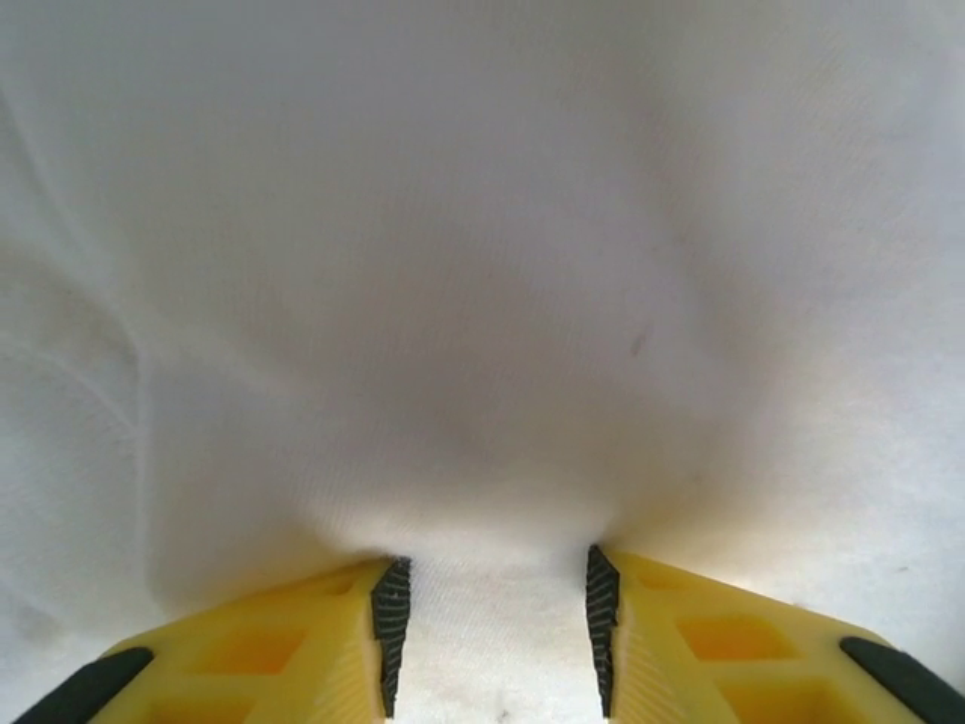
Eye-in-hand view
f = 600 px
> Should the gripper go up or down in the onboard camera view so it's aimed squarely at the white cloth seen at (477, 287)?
Up.
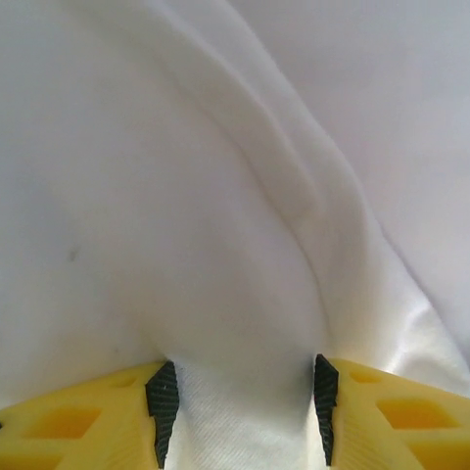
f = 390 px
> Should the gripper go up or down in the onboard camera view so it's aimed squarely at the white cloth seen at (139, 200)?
Up.
